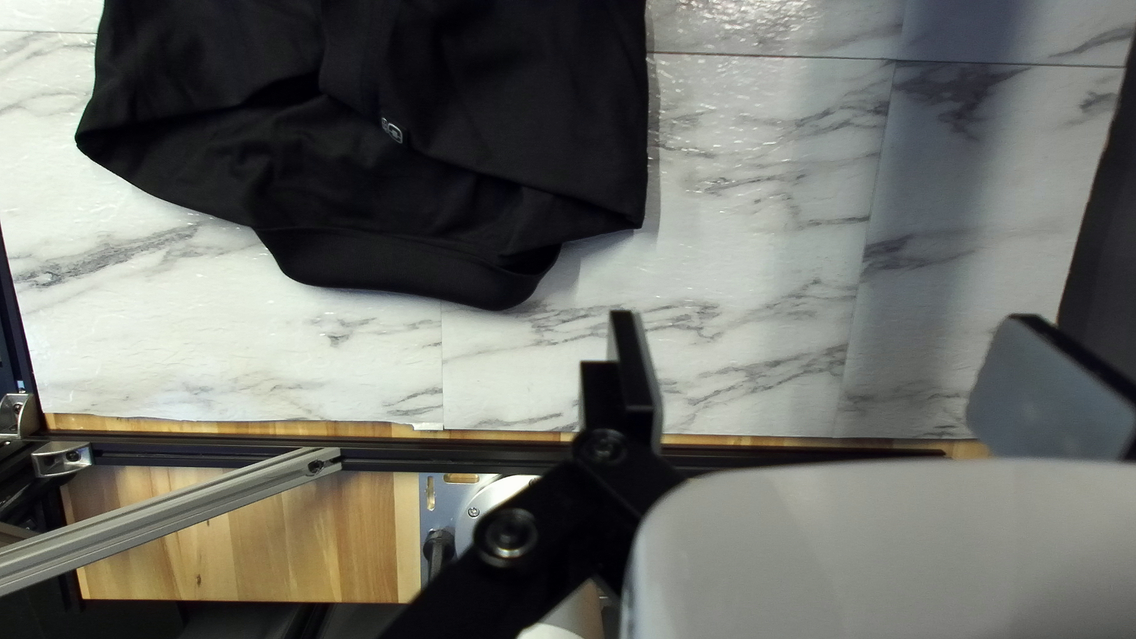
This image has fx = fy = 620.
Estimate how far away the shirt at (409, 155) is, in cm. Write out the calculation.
Physical size ≈ 36.1 cm
Endpoints: (86, 155), (647, 155)
Size in the image = 647 − 86 = 561 px
Depth = focal length × physical size ÷ size in the image = 620 × 36.1 ÷ 561 = 39.9 cm
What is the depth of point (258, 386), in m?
0.470
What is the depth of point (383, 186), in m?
0.421
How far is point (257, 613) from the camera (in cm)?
55.9
